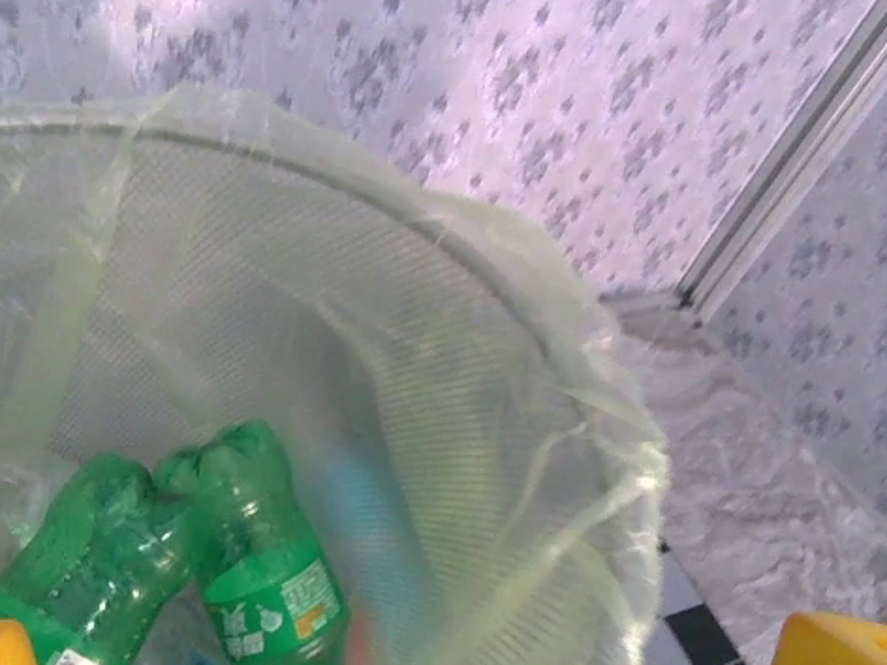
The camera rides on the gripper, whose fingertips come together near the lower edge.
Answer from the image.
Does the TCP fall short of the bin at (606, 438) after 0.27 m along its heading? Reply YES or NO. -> NO
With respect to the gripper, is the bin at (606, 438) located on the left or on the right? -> right
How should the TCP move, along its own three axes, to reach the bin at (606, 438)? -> right: 0.058 m / down: 0.030 m / forward: 0.109 m
